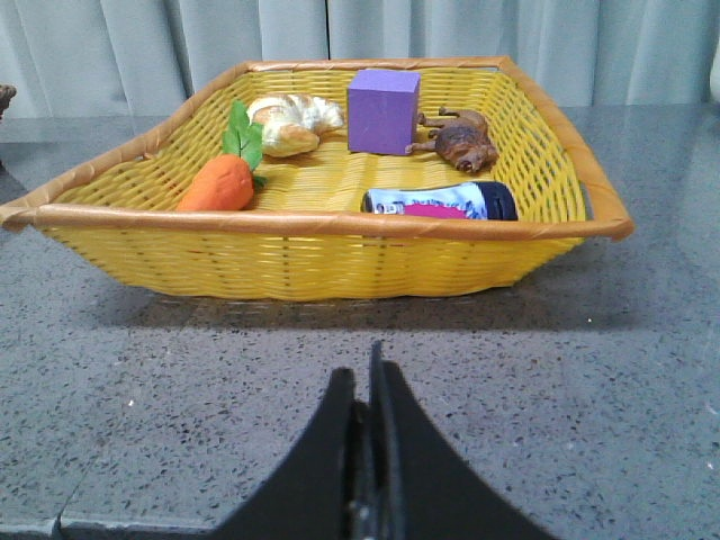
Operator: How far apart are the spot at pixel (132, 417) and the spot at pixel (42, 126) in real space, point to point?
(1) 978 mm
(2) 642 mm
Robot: 2
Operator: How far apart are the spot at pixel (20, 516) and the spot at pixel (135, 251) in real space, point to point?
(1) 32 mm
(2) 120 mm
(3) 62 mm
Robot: 2
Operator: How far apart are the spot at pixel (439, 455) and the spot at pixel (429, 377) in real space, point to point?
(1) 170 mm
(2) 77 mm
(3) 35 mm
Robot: 1
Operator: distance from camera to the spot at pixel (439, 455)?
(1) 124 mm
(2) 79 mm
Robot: 2
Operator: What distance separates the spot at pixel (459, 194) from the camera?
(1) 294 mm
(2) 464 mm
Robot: 1
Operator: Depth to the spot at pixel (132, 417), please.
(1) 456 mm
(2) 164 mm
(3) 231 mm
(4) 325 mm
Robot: 3
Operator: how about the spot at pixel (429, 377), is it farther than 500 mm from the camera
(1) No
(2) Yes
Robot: 1
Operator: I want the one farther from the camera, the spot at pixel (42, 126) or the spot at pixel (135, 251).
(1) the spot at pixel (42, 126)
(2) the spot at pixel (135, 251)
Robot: 1
